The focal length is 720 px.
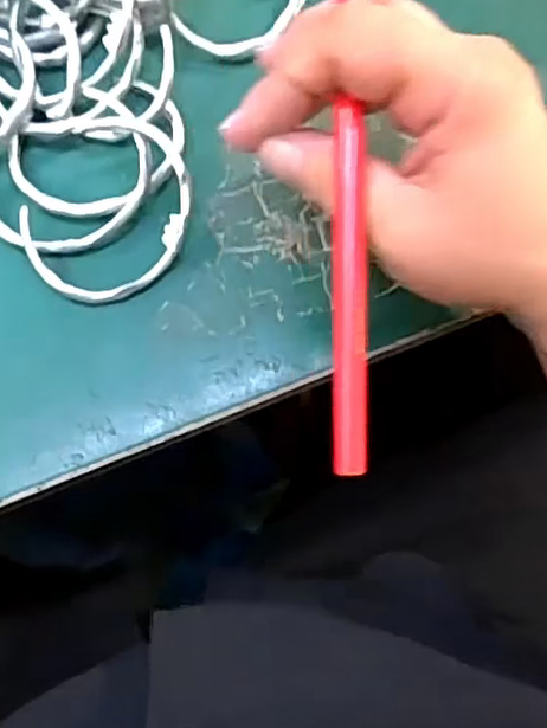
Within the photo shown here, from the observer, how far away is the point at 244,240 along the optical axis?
0.29m

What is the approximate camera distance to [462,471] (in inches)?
17.72

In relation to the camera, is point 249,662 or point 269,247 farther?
point 269,247

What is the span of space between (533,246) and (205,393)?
0.12 m

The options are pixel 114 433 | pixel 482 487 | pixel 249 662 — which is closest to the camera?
pixel 249 662

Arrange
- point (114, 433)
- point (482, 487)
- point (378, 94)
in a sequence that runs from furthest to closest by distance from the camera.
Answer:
point (482, 487), point (114, 433), point (378, 94)

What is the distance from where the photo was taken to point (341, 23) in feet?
0.67

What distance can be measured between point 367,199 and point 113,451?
0.415ft

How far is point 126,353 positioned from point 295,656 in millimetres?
126

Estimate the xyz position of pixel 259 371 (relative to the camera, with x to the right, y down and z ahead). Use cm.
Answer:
(-0.6, 0.3, 27.6)

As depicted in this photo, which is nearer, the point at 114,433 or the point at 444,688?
the point at 444,688

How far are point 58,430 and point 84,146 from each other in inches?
4.52

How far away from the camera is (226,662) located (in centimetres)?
24.1

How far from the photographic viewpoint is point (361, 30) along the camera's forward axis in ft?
0.66

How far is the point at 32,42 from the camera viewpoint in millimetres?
295

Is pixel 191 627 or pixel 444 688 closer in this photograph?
pixel 444 688

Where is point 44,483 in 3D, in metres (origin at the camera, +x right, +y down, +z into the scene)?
(-0.084, 0.044, 0.259)

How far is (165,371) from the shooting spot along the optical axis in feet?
0.90

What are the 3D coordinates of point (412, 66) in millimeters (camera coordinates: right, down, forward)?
(37, -78, 203)

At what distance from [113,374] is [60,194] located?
7.4cm

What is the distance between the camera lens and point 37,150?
0.29 metres

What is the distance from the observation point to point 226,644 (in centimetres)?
25.0

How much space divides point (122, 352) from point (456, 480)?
25.9cm
